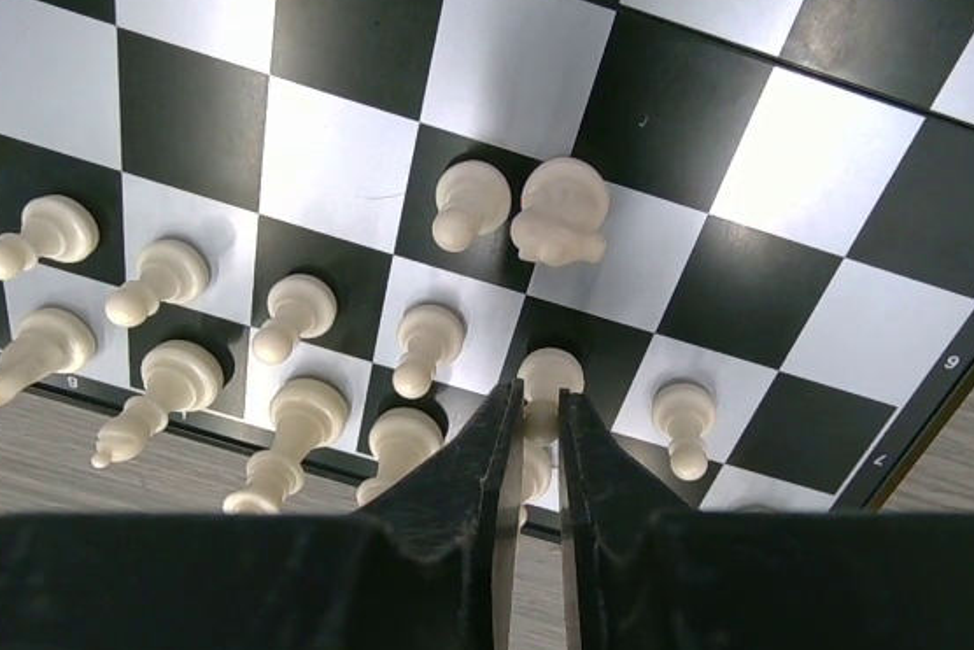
Which direction, right or left, gets the white pawn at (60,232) over to the board at (838,105)?
[A] right
[B] left
[A]
Assuming the board at (838,105) stays put, should the white pawn be carried down or up in the picture to reach it?
[A] down
[B] up
[B]
